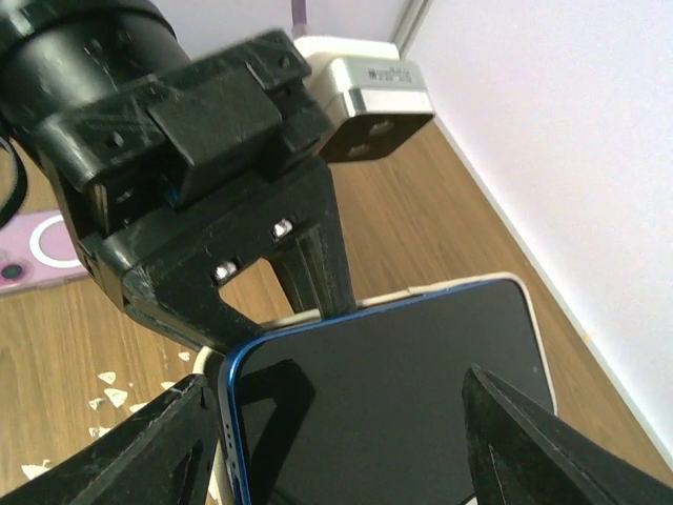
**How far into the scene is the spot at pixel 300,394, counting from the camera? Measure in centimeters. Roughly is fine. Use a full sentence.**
The depth of the spot at pixel 300,394 is 11 centimeters.

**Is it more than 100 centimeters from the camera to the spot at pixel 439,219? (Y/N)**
N.

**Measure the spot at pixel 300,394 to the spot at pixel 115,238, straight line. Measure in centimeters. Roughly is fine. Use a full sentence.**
As the crow flies, the spot at pixel 300,394 to the spot at pixel 115,238 is 6 centimeters.

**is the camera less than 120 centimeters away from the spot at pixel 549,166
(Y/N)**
Y.

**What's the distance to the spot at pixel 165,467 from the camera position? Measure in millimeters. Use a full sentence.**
The spot at pixel 165,467 is at a depth of 70 millimeters.

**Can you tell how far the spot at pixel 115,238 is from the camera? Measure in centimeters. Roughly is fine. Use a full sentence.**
The estimated depth of the spot at pixel 115,238 from the camera is 9 centimeters.

